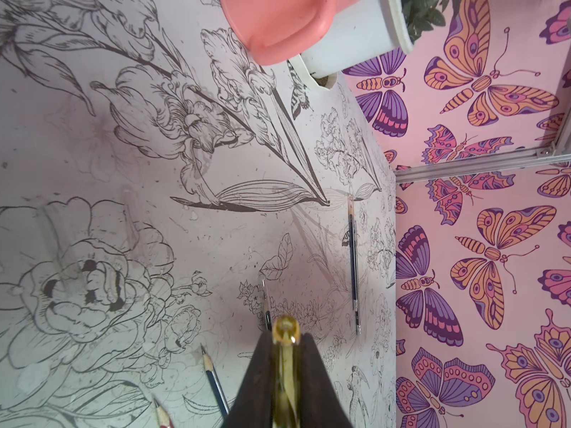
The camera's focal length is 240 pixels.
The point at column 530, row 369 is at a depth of 551 mm.
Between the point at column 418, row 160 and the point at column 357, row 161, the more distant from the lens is the point at column 418, row 160.
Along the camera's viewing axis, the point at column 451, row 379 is 625 mm out.
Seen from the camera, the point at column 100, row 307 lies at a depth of 148 mm.
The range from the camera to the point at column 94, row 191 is 149 mm.
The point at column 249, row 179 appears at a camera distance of 259 mm.
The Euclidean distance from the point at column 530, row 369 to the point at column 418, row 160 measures 568 mm.
